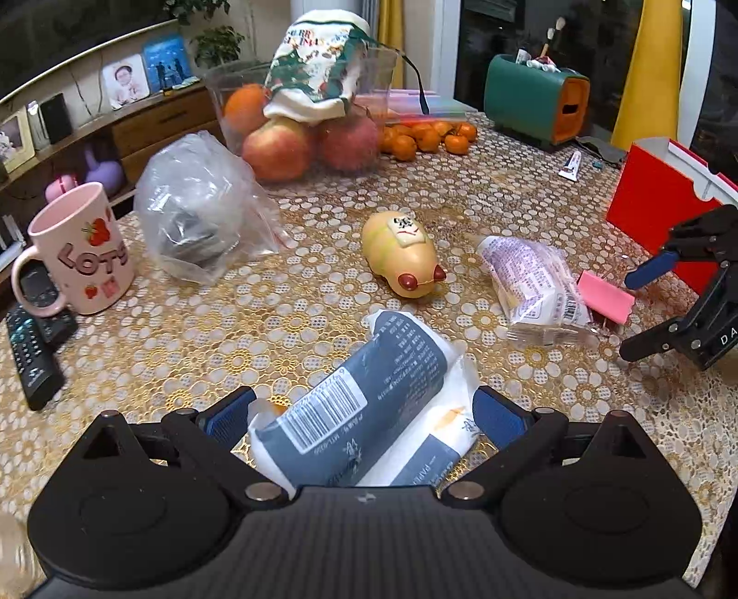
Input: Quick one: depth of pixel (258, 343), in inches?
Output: 9.0 in
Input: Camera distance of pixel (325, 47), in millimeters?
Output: 314 mm
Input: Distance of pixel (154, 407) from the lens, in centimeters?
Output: 19.1 cm
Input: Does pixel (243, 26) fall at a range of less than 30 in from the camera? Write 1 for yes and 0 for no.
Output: 0
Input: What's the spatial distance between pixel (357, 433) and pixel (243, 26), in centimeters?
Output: 177.0 cm
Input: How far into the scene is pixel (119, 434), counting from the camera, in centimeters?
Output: 7.2 cm
